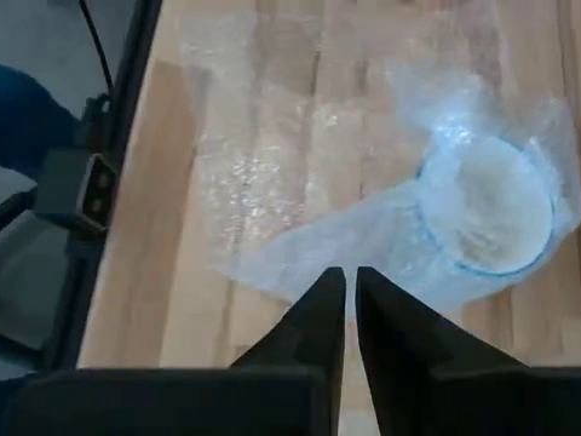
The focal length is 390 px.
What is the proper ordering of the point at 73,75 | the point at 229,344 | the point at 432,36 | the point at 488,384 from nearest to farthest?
the point at 488,384, the point at 229,344, the point at 432,36, the point at 73,75

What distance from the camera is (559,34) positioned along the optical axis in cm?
38.1

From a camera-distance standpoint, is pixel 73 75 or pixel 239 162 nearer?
pixel 239 162

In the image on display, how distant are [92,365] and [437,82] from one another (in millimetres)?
351

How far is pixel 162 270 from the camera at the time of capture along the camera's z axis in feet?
0.917

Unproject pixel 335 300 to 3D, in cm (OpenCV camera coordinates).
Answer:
(1.0, 1.7, 8.2)

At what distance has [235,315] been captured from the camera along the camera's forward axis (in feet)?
0.908

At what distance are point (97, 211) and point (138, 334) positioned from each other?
8.5 cm

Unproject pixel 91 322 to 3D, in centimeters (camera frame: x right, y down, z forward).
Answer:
(-12.9, 6.8, 26.5)

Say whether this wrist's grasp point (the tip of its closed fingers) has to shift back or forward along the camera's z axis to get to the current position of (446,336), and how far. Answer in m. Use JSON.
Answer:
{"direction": "back", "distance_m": 0.043}

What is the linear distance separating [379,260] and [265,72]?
182mm

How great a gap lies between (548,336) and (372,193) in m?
0.183

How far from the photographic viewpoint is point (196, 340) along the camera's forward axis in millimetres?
269

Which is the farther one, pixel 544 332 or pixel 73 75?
pixel 73 75

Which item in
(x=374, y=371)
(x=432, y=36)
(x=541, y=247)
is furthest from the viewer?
(x=432, y=36)

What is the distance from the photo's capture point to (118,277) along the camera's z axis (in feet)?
0.902

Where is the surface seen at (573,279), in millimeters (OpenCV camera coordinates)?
(240, 52, 313)

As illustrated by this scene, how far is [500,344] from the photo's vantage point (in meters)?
0.292

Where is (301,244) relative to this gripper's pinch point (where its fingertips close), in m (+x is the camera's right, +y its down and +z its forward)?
(-0.010, 0.000, 0.188)

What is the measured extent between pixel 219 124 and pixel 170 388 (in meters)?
0.297

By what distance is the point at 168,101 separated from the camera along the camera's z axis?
315 millimetres

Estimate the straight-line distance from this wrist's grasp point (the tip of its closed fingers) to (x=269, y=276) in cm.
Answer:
18.4

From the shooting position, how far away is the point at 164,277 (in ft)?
0.913

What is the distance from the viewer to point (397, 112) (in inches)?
13.25

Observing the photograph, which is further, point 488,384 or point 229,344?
point 229,344

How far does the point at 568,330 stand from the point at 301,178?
0.817 feet

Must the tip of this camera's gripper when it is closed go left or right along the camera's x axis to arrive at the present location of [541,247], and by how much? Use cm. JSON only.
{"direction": "right", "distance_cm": 12.0}
